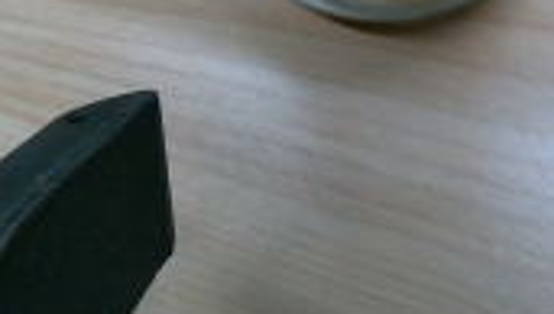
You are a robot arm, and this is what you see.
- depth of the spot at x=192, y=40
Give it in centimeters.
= 12.1
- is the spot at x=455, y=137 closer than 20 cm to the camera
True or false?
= True.
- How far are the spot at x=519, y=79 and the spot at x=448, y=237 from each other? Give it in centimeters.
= 2.7
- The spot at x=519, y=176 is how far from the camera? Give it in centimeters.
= 10.0
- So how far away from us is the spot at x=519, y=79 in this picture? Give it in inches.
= 4.1
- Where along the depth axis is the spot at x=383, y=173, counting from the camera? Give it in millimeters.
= 106
